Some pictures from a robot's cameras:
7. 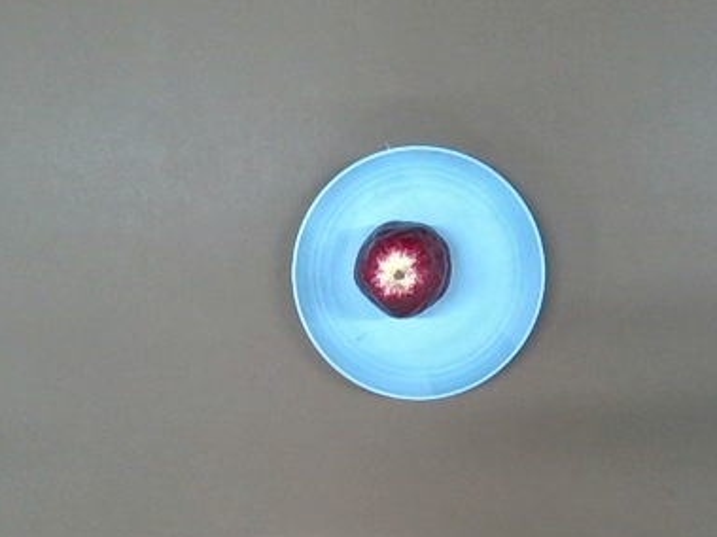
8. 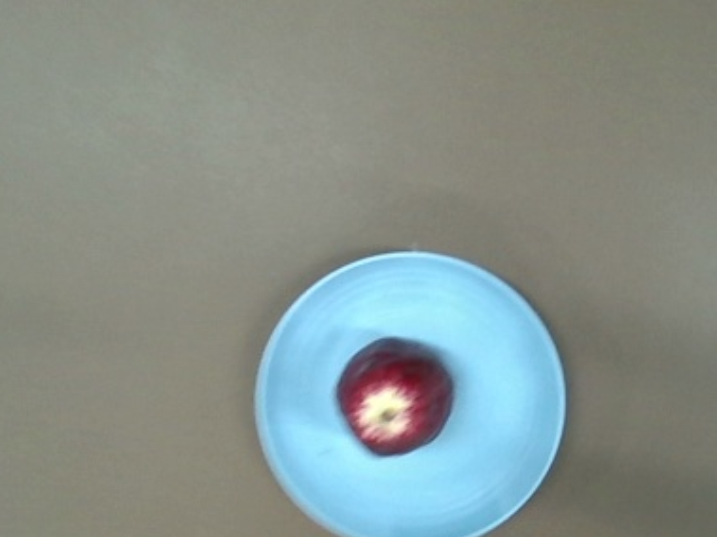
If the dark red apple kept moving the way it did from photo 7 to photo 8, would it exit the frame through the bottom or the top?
the bottom
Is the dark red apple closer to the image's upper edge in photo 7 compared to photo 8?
yes
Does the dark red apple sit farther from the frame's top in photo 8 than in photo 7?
yes
